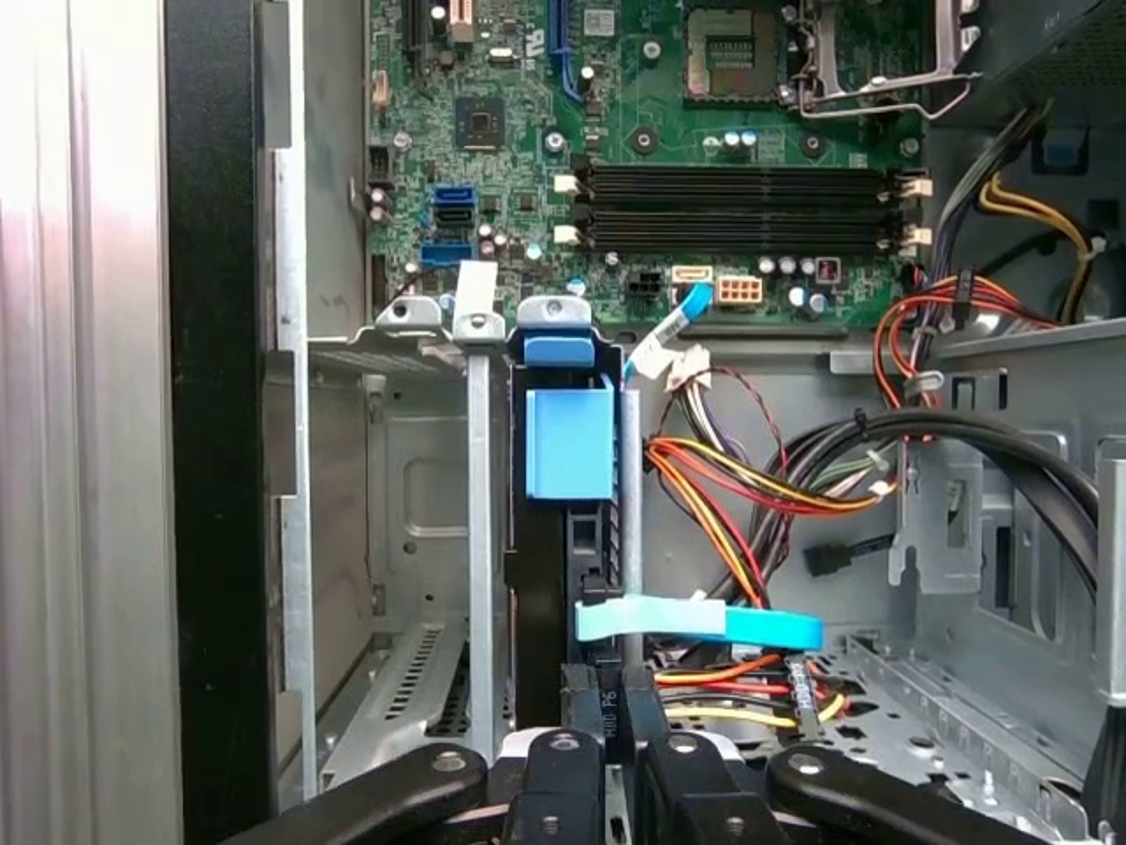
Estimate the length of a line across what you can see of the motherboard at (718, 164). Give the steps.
Actual size: about 24.2 cm
Endpoints: (368, 164), (919, 164)
Apparent size = 919 - 368 = 551 px
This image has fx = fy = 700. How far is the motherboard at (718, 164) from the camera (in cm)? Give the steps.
Distance = focal length * actual size / apparent size = 700 * 24.2 / 551 = 30.7 cm
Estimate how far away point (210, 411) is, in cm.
14.6
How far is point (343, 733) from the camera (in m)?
0.21
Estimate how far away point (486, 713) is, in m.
0.17
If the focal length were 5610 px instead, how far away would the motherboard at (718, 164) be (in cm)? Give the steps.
Distance = focal length * actual size / apparent size = 5610 * 24.2 / 551 = 246.4 cm
